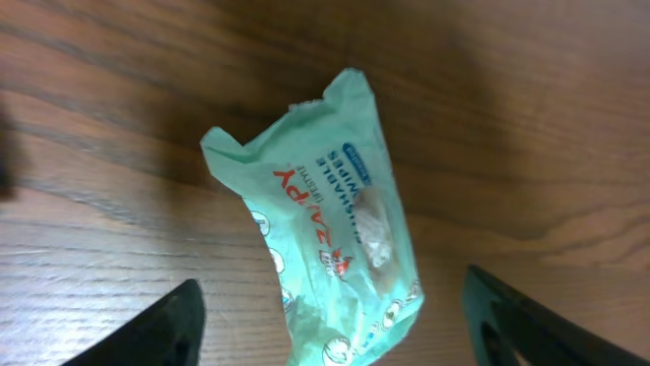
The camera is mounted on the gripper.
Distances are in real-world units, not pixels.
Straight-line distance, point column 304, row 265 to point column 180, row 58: 9.3 cm.
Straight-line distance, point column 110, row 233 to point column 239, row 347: 7.3 cm.
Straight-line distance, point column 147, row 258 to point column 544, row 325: 12.8 cm.
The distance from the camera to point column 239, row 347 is 14.6 cm.
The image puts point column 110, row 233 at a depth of 12.2 cm.
